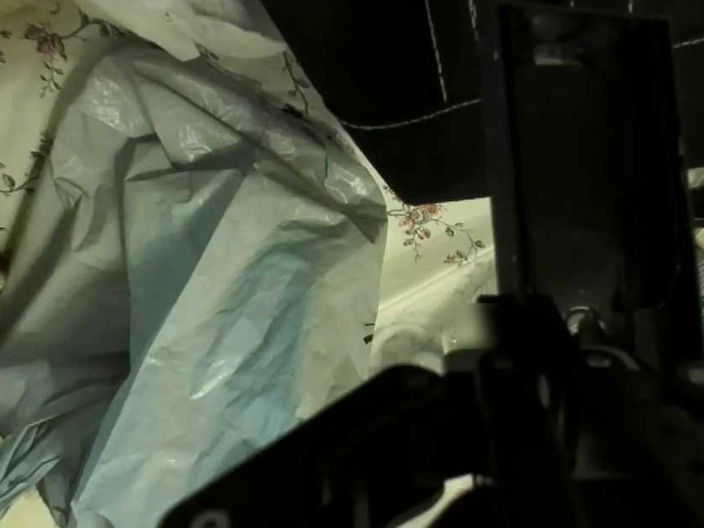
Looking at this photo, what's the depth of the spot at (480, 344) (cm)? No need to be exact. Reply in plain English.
Along the camera's viewing axis, the spot at (480, 344) is 14 centimetres out.
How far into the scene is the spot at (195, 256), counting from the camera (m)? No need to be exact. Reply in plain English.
Relative to the camera, the spot at (195, 256) sits at a depth of 0.32 metres.
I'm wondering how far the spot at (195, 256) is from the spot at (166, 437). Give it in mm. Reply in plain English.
The spot at (166, 437) and the spot at (195, 256) are 89 millimetres apart.
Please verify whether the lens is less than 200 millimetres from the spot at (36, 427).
nope
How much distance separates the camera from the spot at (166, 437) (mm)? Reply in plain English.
Measured from the camera, the spot at (166, 437) is 295 millimetres away.
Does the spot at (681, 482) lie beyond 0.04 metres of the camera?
yep
